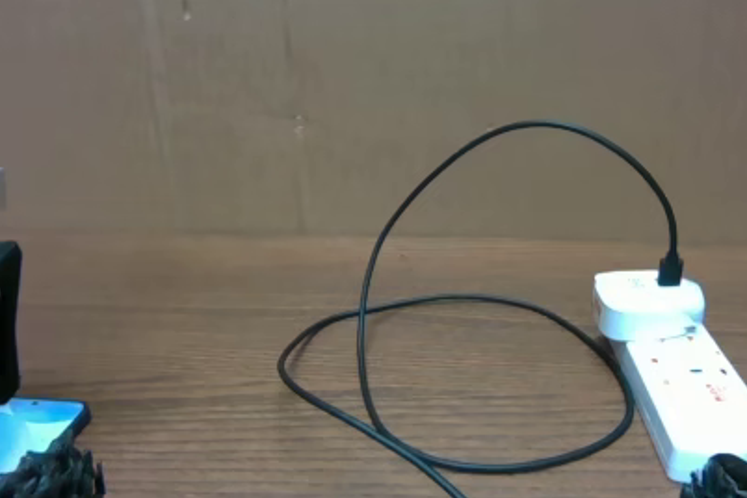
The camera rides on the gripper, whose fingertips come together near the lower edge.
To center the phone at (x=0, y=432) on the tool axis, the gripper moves 24.7 cm to the left and 17.3 cm down.
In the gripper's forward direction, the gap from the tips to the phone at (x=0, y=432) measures 21.2 cm.
